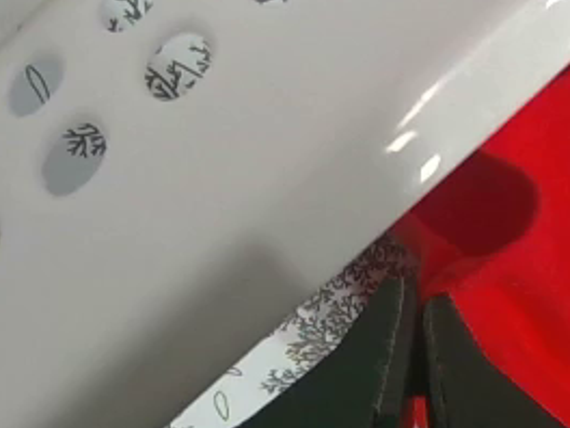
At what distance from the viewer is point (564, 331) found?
0.740 feet

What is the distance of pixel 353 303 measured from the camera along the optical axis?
0.190 m

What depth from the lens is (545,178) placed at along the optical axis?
193 mm

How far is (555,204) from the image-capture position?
0.197 m

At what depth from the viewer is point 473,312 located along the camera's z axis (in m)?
0.207

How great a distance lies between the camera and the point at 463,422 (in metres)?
0.083
